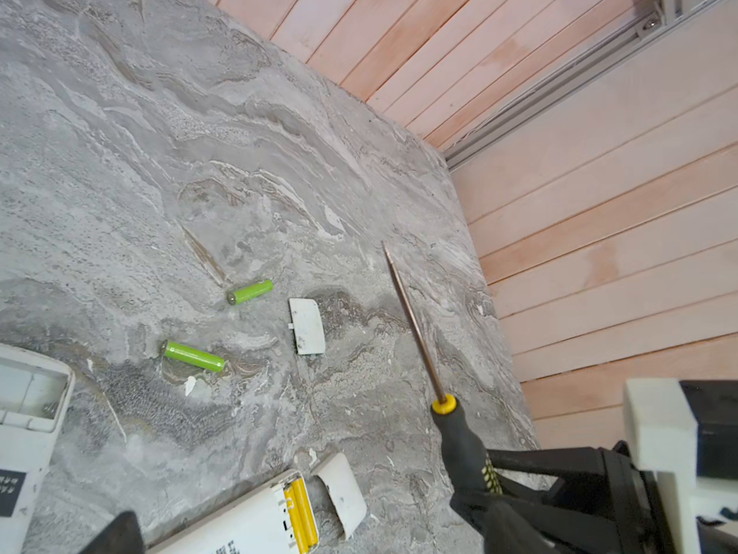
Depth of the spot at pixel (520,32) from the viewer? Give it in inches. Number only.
26
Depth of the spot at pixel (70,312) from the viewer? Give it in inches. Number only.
8
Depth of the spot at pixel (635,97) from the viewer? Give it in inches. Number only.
29
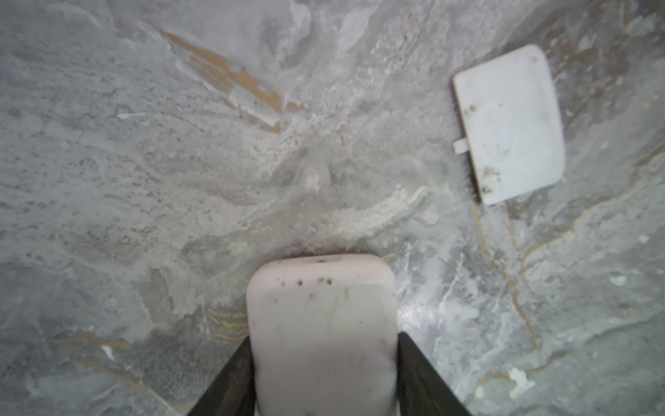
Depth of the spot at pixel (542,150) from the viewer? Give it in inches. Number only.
3
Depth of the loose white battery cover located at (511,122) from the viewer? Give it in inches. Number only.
3
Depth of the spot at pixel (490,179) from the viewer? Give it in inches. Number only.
4
